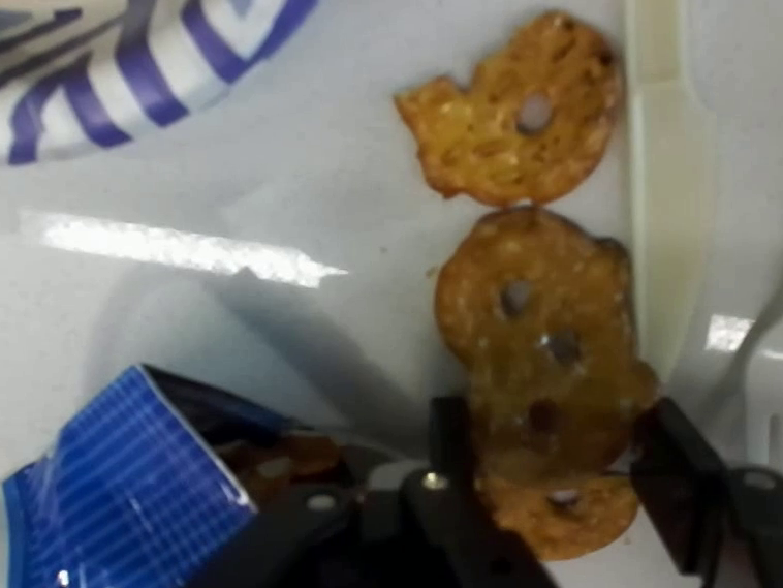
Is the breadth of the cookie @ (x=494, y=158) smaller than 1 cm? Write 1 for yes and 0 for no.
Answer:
0
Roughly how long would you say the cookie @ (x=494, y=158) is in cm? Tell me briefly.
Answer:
Looks like 4.2 cm.
